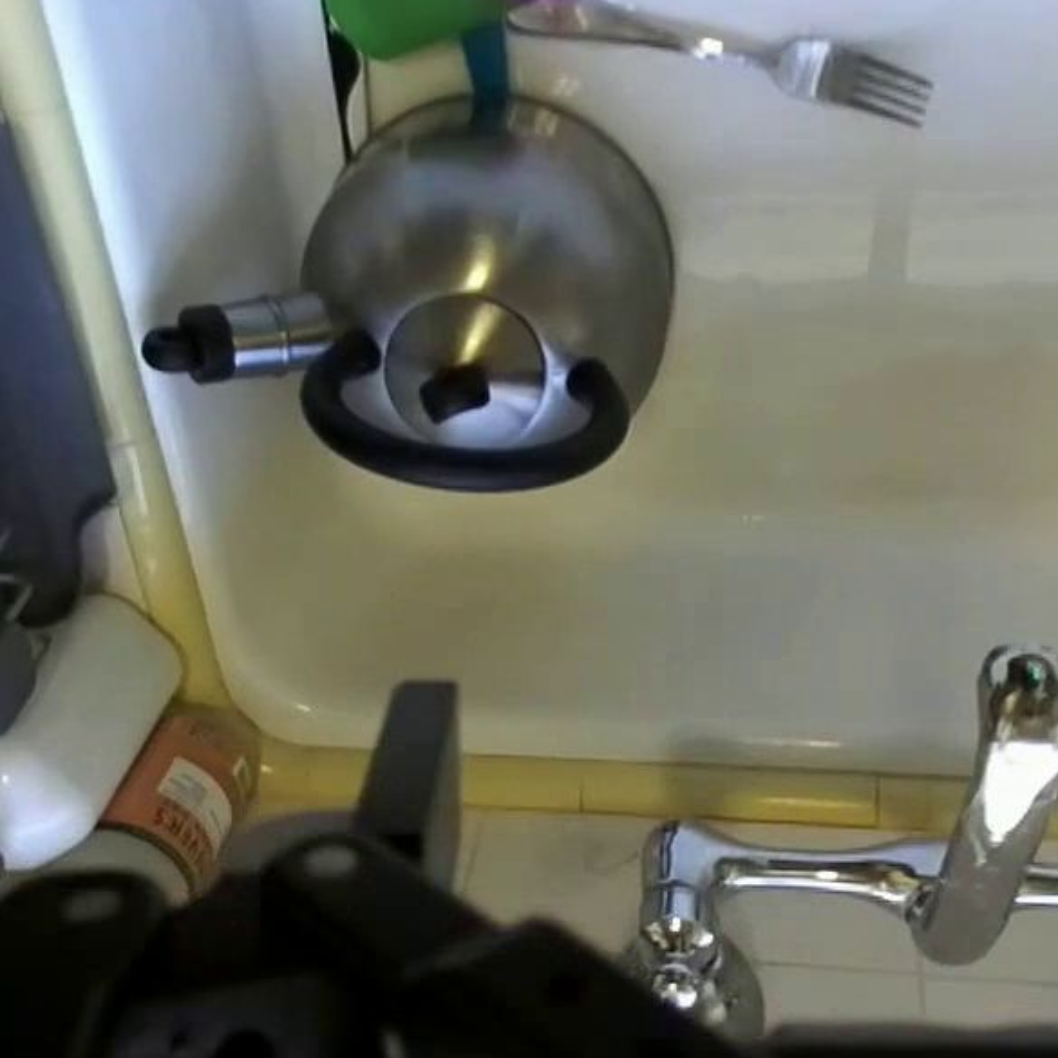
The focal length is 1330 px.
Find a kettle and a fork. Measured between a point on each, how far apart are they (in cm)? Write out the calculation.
Kettle: pixel (472, 322), depth ≈ 60.1 cm
Fork: pixel (818, 69), depth ≈ 64.1 cm
Offset in the image plane ≈ 21.0 cm
Depth offset = 64.1 - 60.1 = 4.0 cm
Distance = √(offset in the image plane² + depth offset²) = √(21.0² + 4.0²) = 21.4 cm
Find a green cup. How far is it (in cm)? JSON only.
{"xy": [393, 2], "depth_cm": 62.4}
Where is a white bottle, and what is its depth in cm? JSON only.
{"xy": [15, 789], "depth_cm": 56.7}
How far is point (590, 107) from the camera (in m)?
0.67
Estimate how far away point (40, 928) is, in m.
0.10
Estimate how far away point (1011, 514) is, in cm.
75.7
